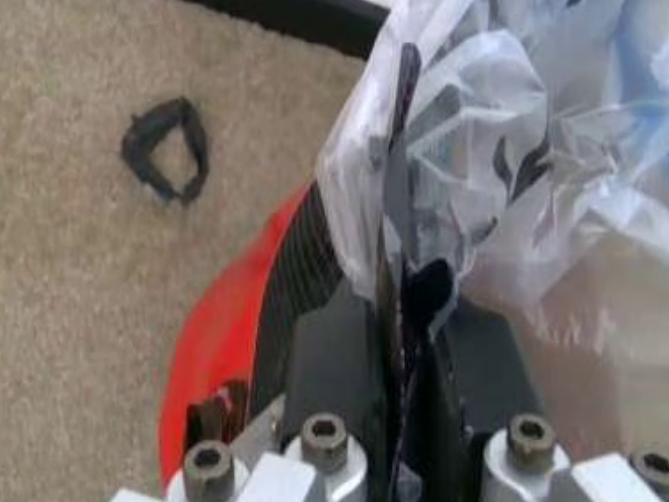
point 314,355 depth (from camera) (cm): 10.8
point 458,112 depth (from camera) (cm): 10.7
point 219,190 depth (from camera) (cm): 46.0
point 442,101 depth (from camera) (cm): 10.7
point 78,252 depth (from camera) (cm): 41.2
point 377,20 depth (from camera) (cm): 49.3
